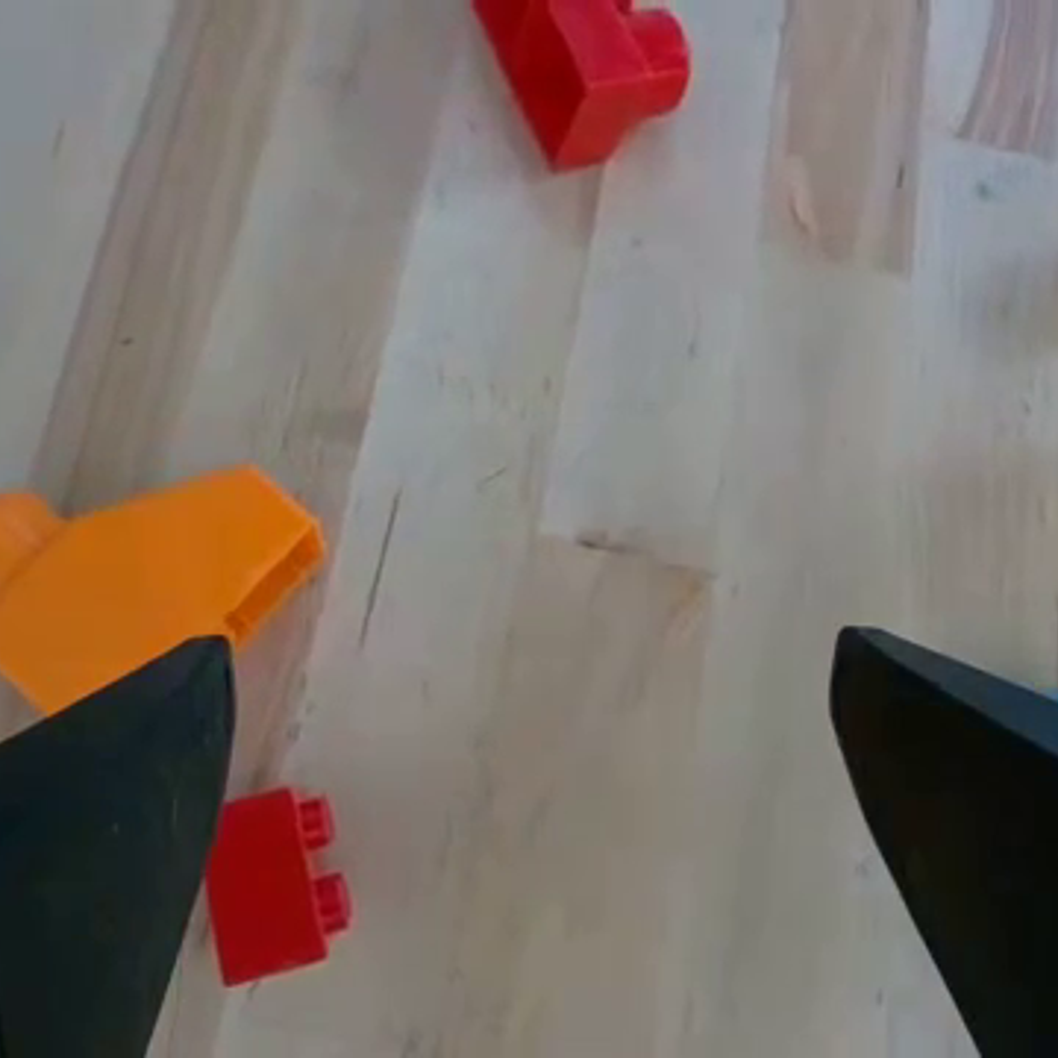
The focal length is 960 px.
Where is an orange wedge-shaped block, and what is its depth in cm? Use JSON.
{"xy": [95, 589], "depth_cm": 18.9}
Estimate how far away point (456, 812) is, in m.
0.213
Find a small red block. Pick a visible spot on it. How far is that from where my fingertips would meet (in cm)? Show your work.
Where the fingertips would meet: at (557, 688), depth ~ 10.9 cm
Small red block: at (277, 900), depth ~ 17.7 cm
Ahead = object depth - fingertip depth = 17.7 - 10.9 = 6.8 cm
Right of the fingertips ~ -4.5 cm
Down from the fingertips ~ 5.1 cm
Distance = sqrt(ahead**2 + right**2 + down**2) = sqrt(6.8**2 + (-4.5)**2 + 5.1**2) = 9.6 cm
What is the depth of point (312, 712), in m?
0.217
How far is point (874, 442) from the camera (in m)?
0.245
